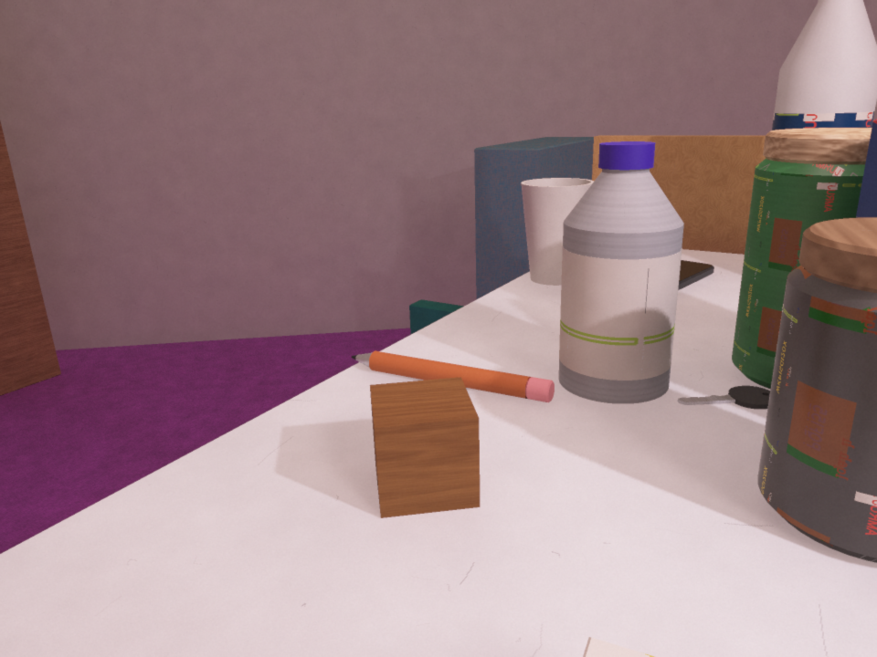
Would a 3 centimetres slot accommodate the block seen at (425, 446) widthwise? Answer yes or no. no
From this vantage point, how far off is the bottle seen at (619, 282)? (in centimetres) Roughly is fine. Leave out the unit. 36
Which would the camera see as farther away: the block seen at (425, 446) or the key seen at (734, 396)? key
